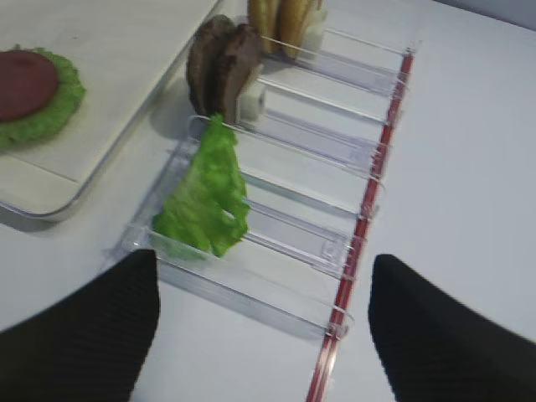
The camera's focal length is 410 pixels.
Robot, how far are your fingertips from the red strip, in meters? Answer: 0.213 m from the fingertips.
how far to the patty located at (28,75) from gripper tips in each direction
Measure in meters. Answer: Shift 0.220 m left, 0.025 m up and 0.288 m forward.
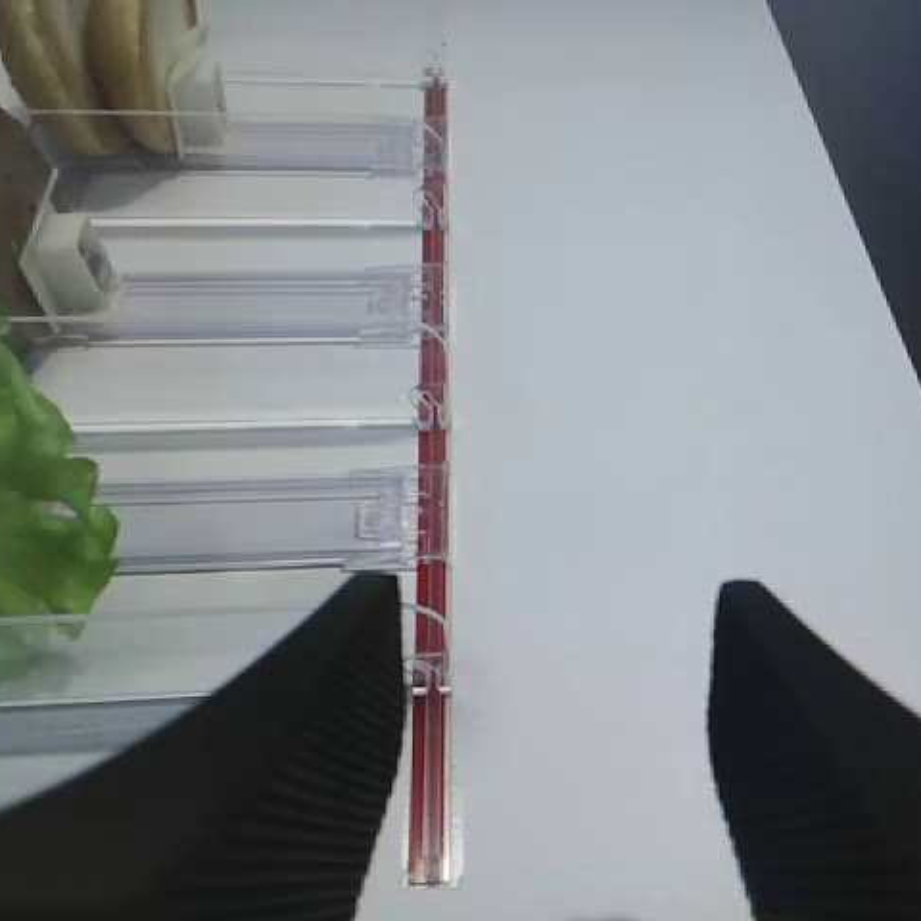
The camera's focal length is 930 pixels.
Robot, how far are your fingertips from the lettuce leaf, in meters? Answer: 0.203 m from the fingertips.
